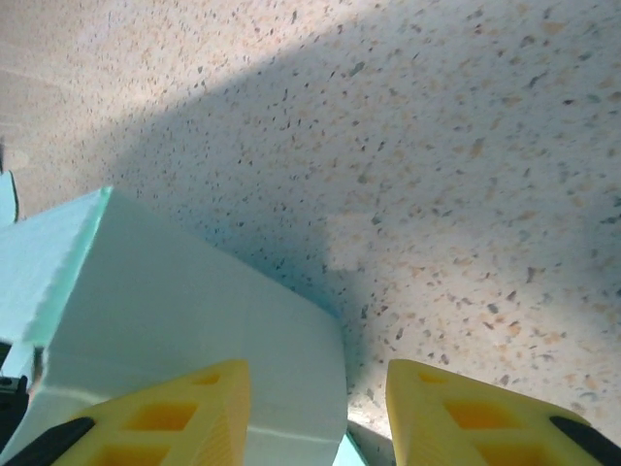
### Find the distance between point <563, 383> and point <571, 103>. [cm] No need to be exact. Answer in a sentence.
The estimated distance from point <571, 103> to point <563, 383> is 8 cm.

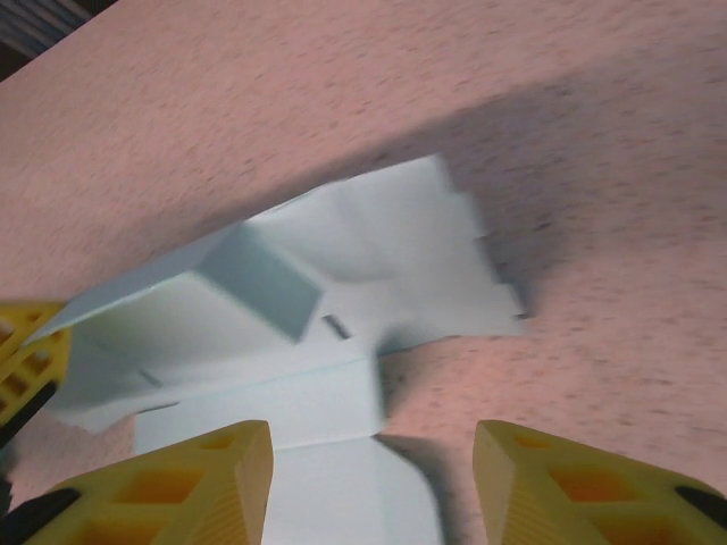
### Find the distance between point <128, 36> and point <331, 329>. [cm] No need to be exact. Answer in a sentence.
The estimated distance from point <331, 329> to point <128, 36> is 41 cm.

